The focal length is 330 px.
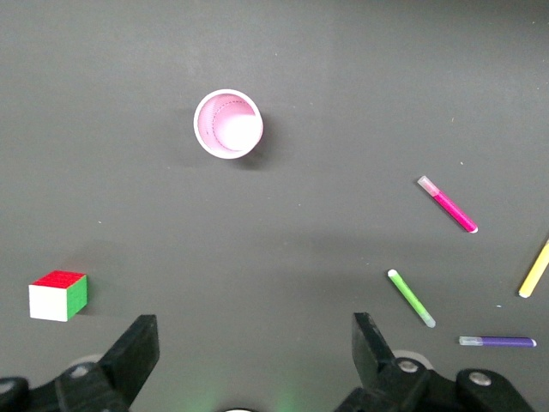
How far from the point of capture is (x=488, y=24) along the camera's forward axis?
49.1cm

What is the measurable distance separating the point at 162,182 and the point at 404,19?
1.491ft

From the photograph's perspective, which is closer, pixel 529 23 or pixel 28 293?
pixel 529 23

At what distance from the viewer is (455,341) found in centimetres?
60.4

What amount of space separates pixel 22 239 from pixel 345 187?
0.569 meters

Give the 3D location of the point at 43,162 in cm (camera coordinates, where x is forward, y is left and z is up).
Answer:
(55.2, 39.2, 7.9)

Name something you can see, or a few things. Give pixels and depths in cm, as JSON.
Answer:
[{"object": "pale pink cup", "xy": [227, 125], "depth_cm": 53.1}]

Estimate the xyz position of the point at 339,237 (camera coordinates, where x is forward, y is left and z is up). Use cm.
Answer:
(56.7, -10.6, -4.7)

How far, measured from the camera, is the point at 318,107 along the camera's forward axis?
20.59 inches

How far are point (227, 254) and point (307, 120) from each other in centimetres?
26.2

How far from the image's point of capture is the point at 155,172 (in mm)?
551

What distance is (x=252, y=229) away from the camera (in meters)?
0.568

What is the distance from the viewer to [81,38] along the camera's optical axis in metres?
0.509

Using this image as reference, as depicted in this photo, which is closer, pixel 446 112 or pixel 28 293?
pixel 446 112

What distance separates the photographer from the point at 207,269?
1.923 ft

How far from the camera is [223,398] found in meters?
0.642

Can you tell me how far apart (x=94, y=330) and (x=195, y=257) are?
24.7 centimetres
